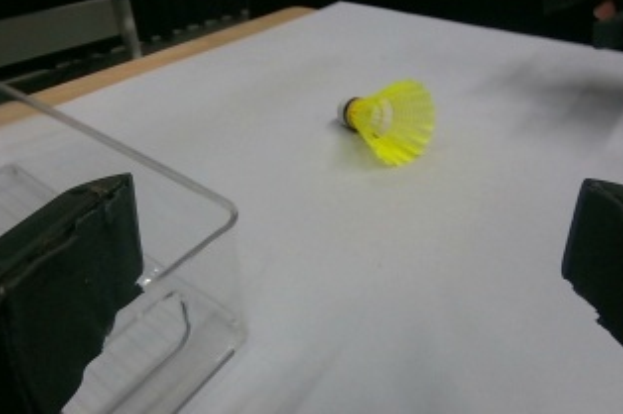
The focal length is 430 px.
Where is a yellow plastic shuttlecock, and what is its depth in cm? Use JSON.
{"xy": [389, 115], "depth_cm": 34.6}
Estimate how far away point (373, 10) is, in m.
0.683
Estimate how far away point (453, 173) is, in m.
0.327
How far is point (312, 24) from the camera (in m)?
0.617
